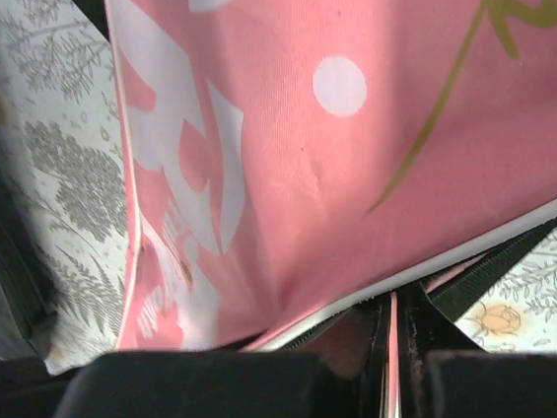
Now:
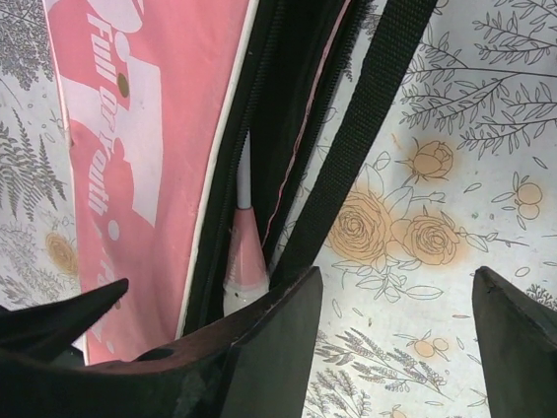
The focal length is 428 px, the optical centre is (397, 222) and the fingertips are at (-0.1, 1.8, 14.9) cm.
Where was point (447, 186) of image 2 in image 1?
[516, 340]
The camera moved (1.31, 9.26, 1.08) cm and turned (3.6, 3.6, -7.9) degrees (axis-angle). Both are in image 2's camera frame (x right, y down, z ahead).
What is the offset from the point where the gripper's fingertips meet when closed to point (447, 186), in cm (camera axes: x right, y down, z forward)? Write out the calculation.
In image 1: (516, 340)
Lens distortion: small
With the camera's turn undone = (516, 340) rotated by (-3.6, -3.6, 7.9) degrees = (471, 381)
Disparity in y = 381 − 186 = 195 px
Pixels from centre = 381 − 222 = 159 px
Depth = (focal length × move down − pixels from centre × move ahead) ÷ disparity = (428 × 9.26 − 159 × 1.08) ÷ 195 = (3963.28 − 171.72) ÷ 195 = 3791.56 ÷ 195 = 19.4 cm
Right of the camera = (x − centre x) × depth ÷ focal length = (447 − 397) × 19.4 ÷ 428 = 2.3 cm
Down from the camera = (y − centre y) × depth ÷ focal length = (186 − 222) × 19.4 ÷ 428 = -1.6 cm
From the fingertips = (right, down, depth) − fingertips = (2.3, -1.6, 19.4) − (-0.1, 1.8, 14.9) = (2.4, -3.4, 4.5) cm
If I closed now, would that point be between the fingertips? no
